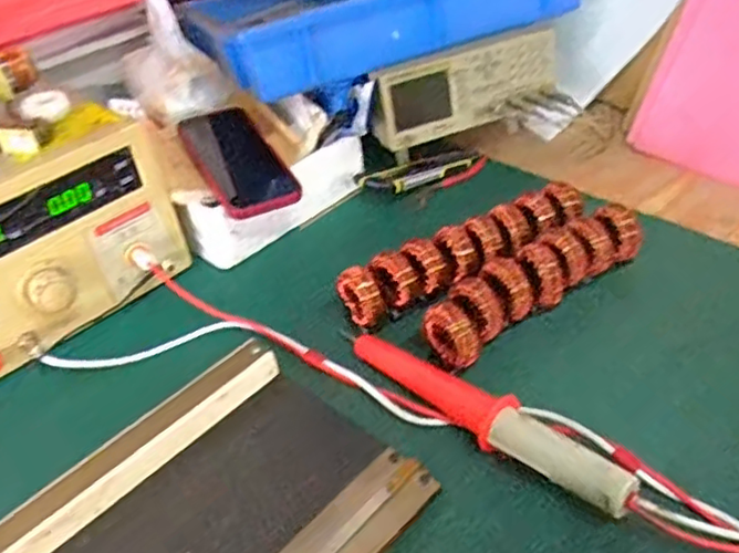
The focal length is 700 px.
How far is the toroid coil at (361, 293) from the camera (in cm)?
61.0
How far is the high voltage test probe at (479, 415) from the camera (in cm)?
52.1
